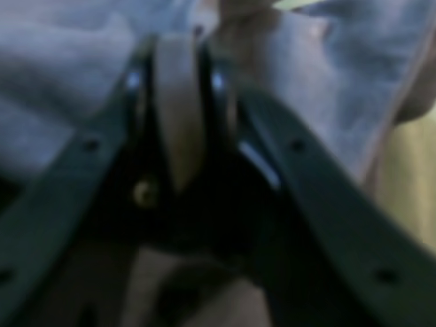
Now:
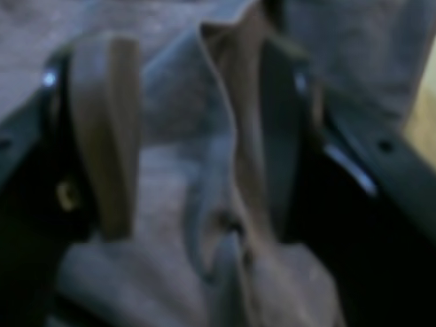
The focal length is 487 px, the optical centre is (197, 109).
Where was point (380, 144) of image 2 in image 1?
on the gripper
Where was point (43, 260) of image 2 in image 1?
on the gripper
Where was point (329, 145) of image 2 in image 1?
on the gripper
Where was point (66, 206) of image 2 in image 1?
on the gripper
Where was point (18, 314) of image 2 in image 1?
on the gripper
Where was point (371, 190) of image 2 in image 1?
on the gripper
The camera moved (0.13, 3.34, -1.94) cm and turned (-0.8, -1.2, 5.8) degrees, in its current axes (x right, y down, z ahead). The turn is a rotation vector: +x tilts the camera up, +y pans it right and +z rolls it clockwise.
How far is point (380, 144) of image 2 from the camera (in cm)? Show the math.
Same point in image 1: it moves with the camera, so can't triangulate
Depth: about 8.1 cm
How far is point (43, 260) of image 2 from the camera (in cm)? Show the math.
Same point in image 1: it moves with the camera, so can't triangulate
Depth: about 8.6 cm
